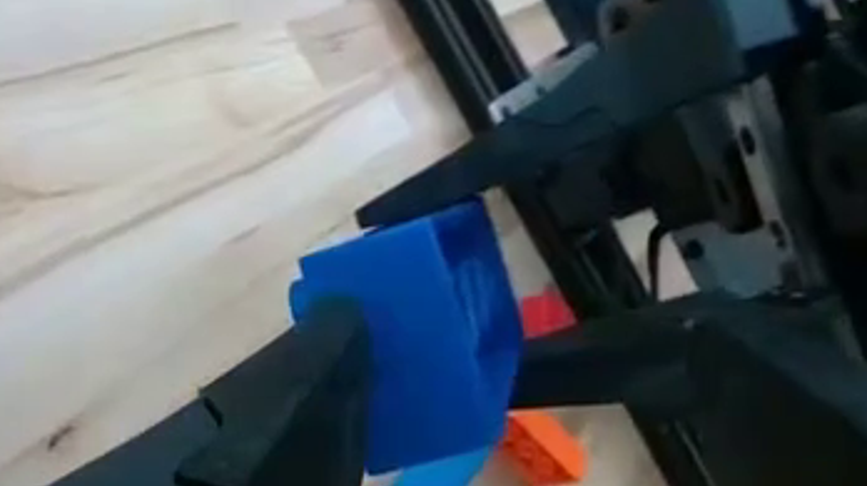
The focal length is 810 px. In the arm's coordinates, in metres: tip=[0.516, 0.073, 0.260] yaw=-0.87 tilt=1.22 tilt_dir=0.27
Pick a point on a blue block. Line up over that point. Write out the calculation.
Blue block: pixel (424, 275)
Going straight down, the gripper lands at: (464, 358)
Error right in the image ≈ -0.011 m
Error up in the image ≈ 0.009 m
Image right, in the arm's axes = (cos(yaw), sin(yaw)) = (cos(-0.87), sin(-0.87)) = (0.645, -0.764)
Image up, in the arm's axes = (-sin(yaw), cos(yaw)) = (0.764, 0.645)
Move = error right × image right + error up × image up = -0.011 × (0.645, -0.764) + 0.009 × (0.764, 0.645) = (0.000, 0.014) m
Target = tip + move = (0.516, 0.073) + (0.000, 0.014) = (0.516, 0.087) m
Length of the move = √(0.000² + 0.014²) = 0.014 m
Lined up to begin with (within 0.02 m)? 0.014 < 0.02, so yes
